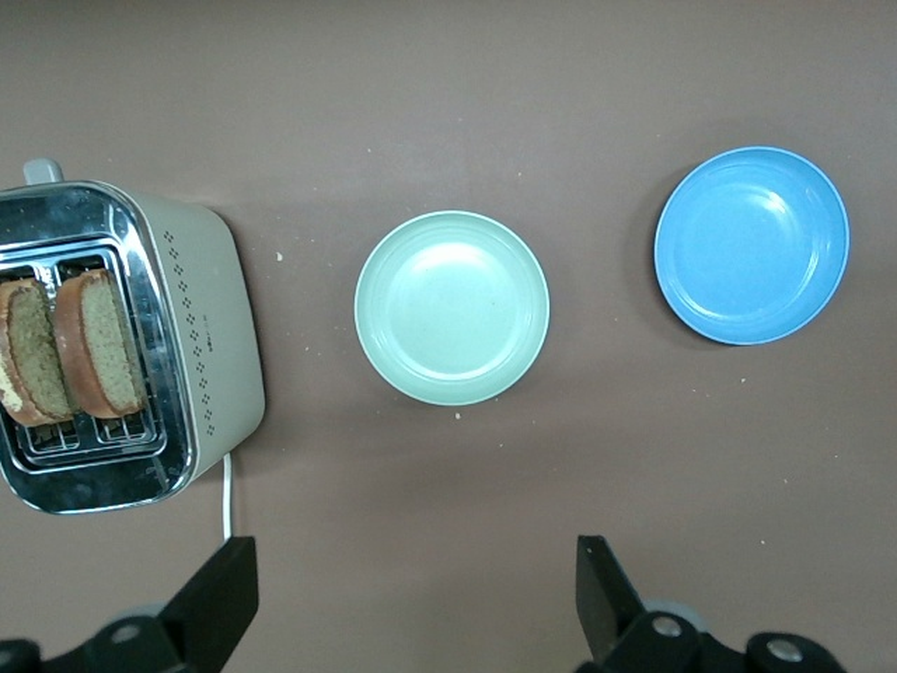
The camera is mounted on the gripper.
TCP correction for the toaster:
8.3 inches left, 4.3 inches up.
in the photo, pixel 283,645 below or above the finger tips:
Below.
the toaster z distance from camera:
16.3 inches.
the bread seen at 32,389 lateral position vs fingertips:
11.0 inches left.
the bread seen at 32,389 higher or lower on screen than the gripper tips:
Higher.
